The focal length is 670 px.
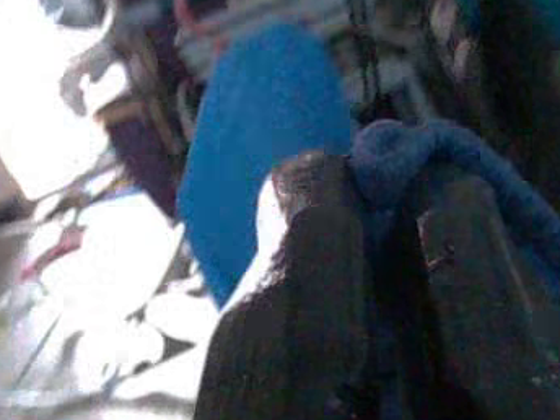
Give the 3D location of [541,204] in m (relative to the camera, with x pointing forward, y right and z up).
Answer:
(0.096, 0.039, 0.001)

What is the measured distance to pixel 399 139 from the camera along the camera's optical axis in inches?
3.28

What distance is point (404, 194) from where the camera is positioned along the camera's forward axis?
0.080 m

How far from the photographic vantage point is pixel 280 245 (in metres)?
0.070

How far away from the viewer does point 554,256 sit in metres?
0.096

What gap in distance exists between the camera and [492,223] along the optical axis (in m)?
0.071

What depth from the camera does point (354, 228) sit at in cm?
7.1

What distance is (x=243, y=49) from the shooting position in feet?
2.474

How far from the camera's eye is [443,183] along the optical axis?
0.079 metres

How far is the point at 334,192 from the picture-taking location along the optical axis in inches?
3.02
